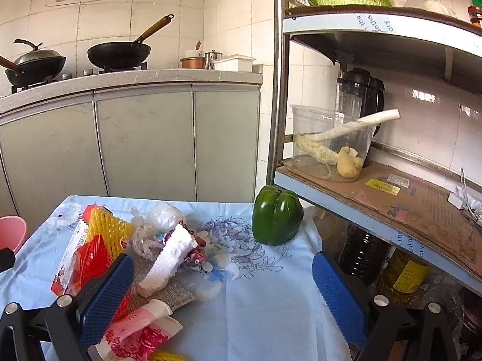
Does the green bell pepper or the white foam strip sit farther from the camera? green bell pepper
Estimate the green bell pepper's real width, not how big it looks in the image. (in meters) 0.077
How far is the metal shelf rack at (348,205) away from the white foam strip at (168,263) (meters)? 0.356
